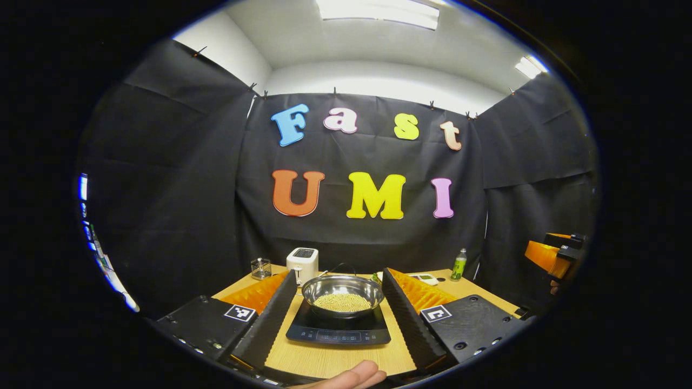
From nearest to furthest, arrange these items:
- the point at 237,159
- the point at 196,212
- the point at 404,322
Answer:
the point at 404,322 → the point at 196,212 → the point at 237,159

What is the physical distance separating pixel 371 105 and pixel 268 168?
2.747ft

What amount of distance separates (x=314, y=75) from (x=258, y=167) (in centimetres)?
146.7

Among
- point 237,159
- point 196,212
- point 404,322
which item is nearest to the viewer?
point 404,322

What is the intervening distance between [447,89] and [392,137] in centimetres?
108.5

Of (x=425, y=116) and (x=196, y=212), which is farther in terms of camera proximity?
(x=425, y=116)

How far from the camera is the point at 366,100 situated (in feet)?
3.391

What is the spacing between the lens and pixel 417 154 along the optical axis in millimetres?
1016

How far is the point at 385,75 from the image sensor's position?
1.360 m

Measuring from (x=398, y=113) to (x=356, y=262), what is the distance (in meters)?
1.136

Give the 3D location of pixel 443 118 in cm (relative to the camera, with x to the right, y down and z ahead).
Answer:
(75.9, -68.7, 103.3)

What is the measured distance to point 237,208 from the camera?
929 millimetres

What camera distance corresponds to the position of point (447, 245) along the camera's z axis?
0.902 m

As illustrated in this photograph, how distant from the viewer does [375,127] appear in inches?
39.98

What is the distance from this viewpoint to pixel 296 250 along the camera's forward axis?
0.766 metres

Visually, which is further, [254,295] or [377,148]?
[377,148]

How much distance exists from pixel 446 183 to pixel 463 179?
0.512ft

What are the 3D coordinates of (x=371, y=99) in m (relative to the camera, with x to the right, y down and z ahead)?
(0.198, -0.792, 1.036)

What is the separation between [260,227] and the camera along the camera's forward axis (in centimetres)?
93.7

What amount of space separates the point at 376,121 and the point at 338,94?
373mm

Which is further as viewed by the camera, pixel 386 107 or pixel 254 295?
pixel 386 107

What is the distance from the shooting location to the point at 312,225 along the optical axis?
954 millimetres

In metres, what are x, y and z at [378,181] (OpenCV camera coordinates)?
(0.200, -0.102, 0.990)
